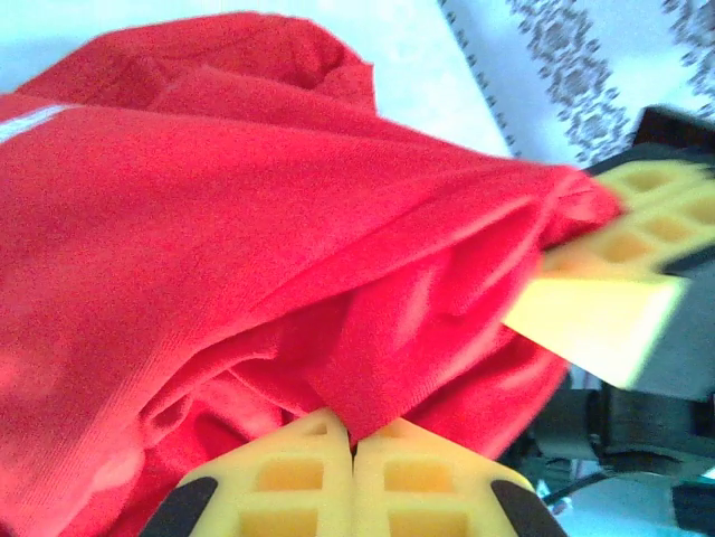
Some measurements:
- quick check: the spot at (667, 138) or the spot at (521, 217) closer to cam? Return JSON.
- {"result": "spot at (521, 217)"}
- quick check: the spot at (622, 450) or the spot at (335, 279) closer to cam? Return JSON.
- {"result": "spot at (335, 279)"}
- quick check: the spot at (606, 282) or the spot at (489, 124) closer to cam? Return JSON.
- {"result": "spot at (606, 282)"}
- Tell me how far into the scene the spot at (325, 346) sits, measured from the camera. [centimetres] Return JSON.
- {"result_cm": 9}
